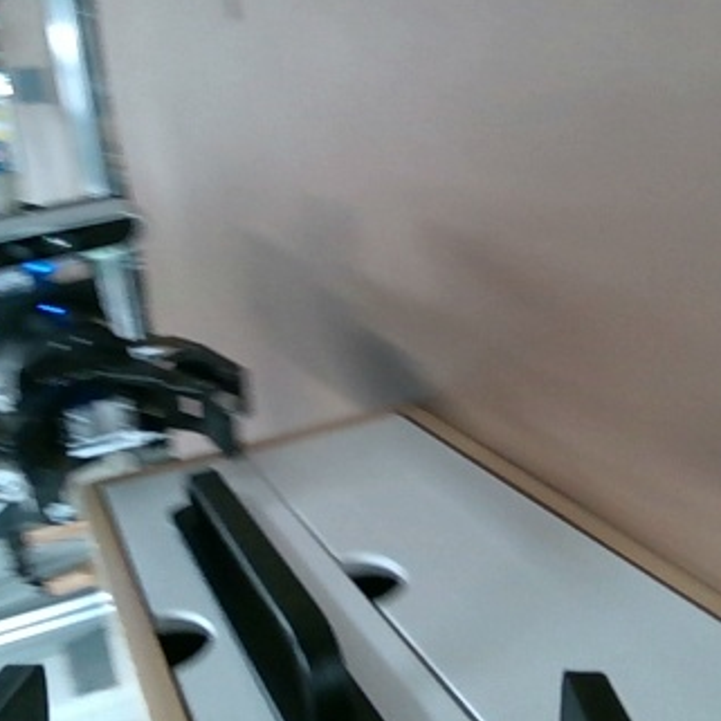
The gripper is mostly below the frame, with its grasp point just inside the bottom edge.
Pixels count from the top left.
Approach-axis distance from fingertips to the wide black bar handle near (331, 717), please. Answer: 10 cm.
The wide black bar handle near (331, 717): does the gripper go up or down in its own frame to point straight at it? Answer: Down.
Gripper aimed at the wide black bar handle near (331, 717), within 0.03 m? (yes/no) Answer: No.
